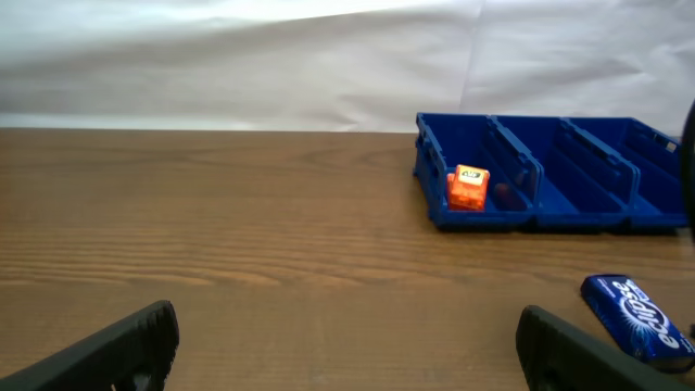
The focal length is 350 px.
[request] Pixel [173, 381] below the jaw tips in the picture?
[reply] Yes.
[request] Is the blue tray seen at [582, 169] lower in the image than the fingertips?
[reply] No.
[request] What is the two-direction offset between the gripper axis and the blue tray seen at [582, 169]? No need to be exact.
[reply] It's 0.27 m right and 0.09 m down.
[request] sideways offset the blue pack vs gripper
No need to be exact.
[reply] Close to 0.22 m right.
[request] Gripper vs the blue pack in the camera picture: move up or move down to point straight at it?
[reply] Should be down.
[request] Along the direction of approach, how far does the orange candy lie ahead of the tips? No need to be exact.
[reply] Estimated 0.29 m.
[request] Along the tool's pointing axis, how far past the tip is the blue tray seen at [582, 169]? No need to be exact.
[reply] Still 0.34 m.
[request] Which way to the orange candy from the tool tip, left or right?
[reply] Confirmed: right.
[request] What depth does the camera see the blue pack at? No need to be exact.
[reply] The camera is 0.26 m from the blue pack.
